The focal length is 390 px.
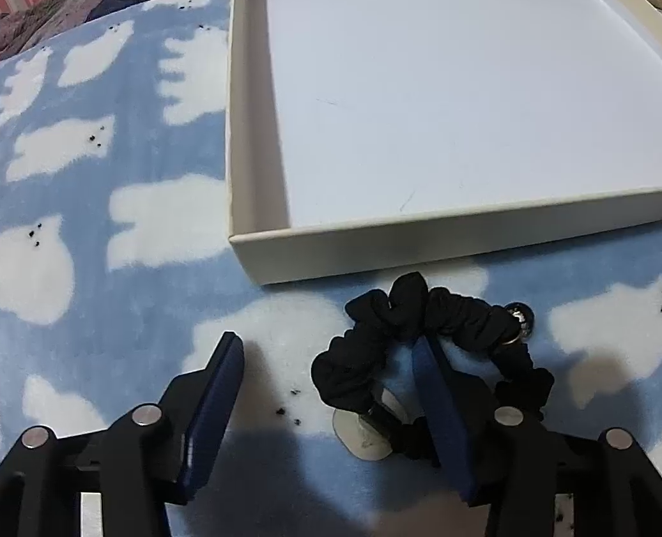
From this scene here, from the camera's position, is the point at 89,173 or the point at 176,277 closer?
the point at 176,277

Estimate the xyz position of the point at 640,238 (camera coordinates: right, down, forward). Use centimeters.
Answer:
(14.2, -1.1, 13.9)

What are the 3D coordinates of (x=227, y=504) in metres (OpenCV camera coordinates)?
(-0.032, 0.074, 0.105)

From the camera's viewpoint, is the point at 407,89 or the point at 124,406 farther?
the point at 407,89

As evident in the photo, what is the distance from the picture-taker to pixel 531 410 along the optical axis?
10.2cm

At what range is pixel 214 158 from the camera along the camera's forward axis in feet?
0.520

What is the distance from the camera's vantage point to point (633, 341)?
0.121 metres

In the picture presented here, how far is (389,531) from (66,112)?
25.3 centimetres

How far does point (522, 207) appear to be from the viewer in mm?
106

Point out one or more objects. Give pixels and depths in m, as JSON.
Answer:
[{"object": "fluffy blue blanket", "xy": [25, 232], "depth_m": 0.145}, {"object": "black fabric scrunchie", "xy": [408, 306], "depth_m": 0.106}]

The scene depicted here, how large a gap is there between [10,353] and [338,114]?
0.179 metres

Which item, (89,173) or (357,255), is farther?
(89,173)

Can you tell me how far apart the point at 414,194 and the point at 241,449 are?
111 millimetres

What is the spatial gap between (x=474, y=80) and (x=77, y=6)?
1076 millimetres

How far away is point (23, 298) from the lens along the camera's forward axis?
0.431ft

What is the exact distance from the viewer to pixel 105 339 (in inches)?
4.97

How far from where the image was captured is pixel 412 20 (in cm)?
20.1

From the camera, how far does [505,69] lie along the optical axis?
182mm
